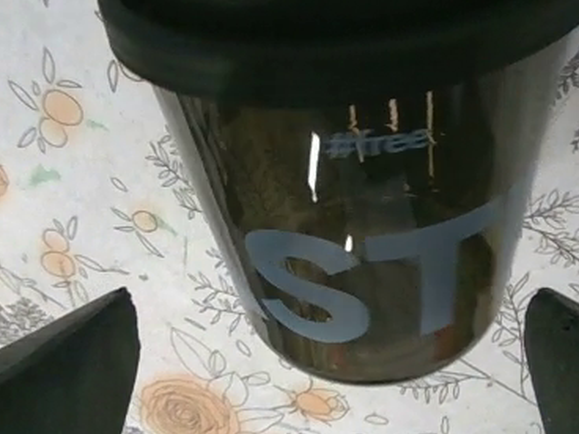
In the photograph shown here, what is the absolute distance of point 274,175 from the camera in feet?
0.368

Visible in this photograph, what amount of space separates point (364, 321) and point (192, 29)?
64 mm

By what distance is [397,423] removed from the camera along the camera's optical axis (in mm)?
244

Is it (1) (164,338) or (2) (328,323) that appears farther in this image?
(1) (164,338)

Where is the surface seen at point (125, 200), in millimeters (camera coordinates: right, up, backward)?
(-52, 5, -223)

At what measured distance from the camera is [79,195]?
226 millimetres

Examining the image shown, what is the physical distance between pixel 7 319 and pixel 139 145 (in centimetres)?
10.3

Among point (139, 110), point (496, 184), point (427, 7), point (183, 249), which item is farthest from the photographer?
point (183, 249)

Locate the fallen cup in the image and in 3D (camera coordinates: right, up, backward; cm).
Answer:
(353, 147), at (1.0, 1.1, -10.4)

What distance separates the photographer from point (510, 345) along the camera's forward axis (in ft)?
0.704

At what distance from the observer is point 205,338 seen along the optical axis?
0.245 meters

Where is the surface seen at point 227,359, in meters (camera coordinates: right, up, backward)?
(-0.022, -0.051, -0.248)

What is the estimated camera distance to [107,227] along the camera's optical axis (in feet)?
0.755

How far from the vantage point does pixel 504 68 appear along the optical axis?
10.0 centimetres

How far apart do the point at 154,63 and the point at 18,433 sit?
5.7cm

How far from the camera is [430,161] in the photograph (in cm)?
10.7

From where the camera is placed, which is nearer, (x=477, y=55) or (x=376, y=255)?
(x=477, y=55)

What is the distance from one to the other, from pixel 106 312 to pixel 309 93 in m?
0.062
